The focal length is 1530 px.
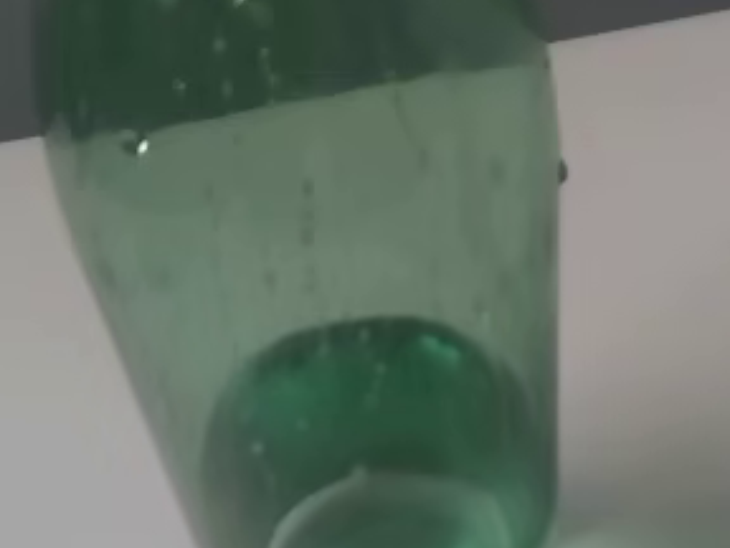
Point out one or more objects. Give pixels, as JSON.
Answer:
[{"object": "bottle", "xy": [318, 298]}]

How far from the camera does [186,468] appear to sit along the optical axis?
0.204m

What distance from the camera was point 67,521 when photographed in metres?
0.328

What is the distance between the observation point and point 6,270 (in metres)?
0.383

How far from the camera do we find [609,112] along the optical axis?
40.6cm

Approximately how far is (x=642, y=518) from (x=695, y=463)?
1.9cm

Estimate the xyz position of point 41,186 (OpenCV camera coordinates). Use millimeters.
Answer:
(-84, -23, 405)

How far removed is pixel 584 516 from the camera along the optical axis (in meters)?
0.316

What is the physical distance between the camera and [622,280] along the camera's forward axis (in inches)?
14.32

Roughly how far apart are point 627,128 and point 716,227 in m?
0.043

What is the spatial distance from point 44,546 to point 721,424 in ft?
0.478

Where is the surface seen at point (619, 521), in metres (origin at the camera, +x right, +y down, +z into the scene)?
(0.052, 0.051, 0.314)

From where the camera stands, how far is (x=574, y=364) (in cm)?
34.6

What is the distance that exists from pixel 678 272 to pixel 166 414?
0.639 feet

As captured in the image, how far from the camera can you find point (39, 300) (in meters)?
0.375
